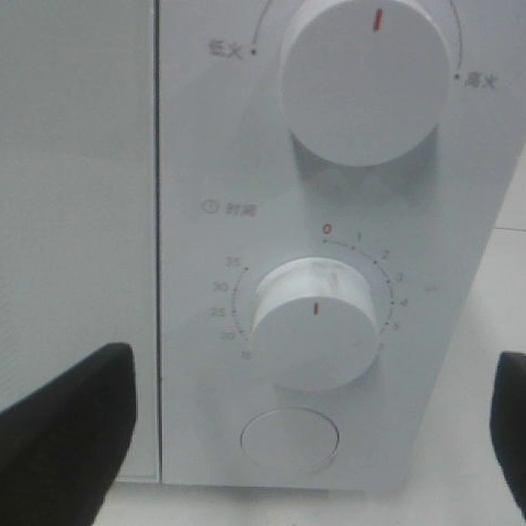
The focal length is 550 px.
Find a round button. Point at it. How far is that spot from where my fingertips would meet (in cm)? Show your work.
Where the fingertips would meet: pixel (322, 386), depth ≈ 12.0 cm
Round button: pixel (289, 442), depth ≈ 19.4 cm
Forward = object depth - fingertip depth = 19.4 - 12.0 = 7.4 cm
Right of the fingertips ≈ -1.1 cm
Down from the fingertips ≈ 3.9 cm
Total distance = √(forward² + right² + down²) = √(7.4² + (-1.1)² + 3.9²) = 8.4 cm
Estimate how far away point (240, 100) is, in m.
0.13
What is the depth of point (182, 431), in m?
0.19
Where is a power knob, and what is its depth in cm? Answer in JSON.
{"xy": [364, 77], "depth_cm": 11.4}
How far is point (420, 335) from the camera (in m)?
0.17
